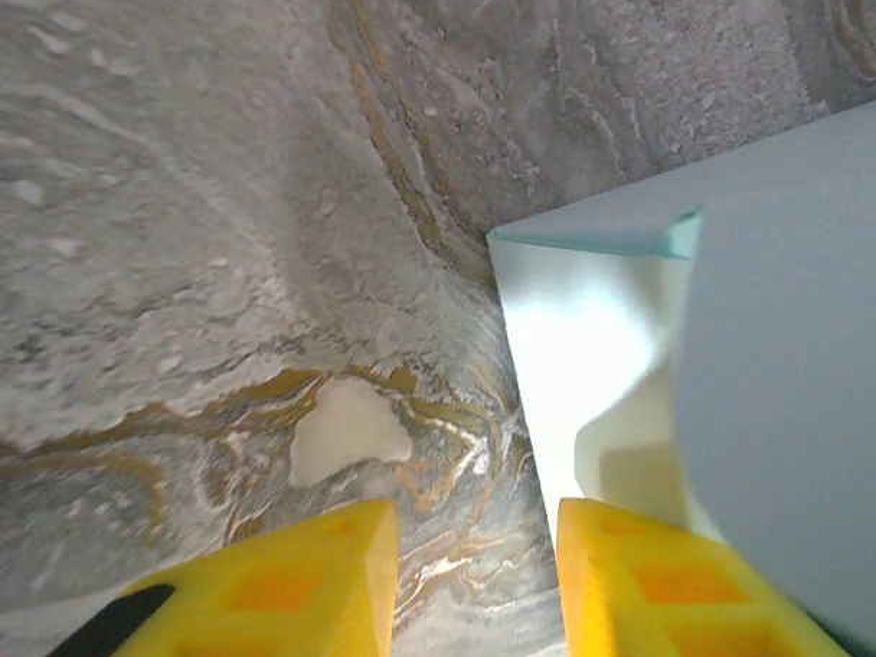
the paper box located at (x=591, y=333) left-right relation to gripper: right
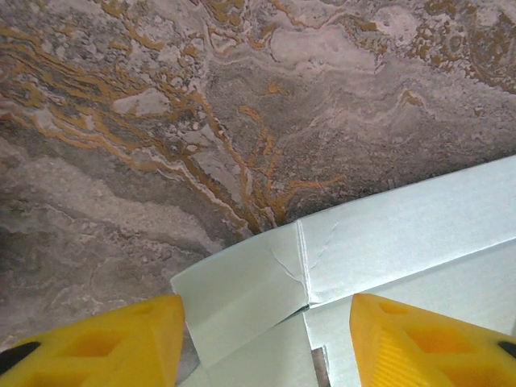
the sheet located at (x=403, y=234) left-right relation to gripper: right
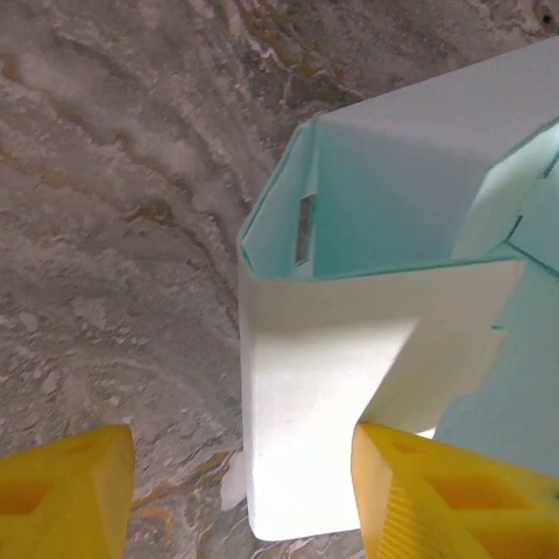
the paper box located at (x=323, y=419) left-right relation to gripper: right
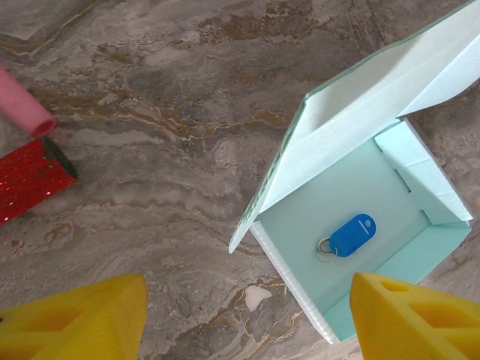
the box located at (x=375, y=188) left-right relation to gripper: right
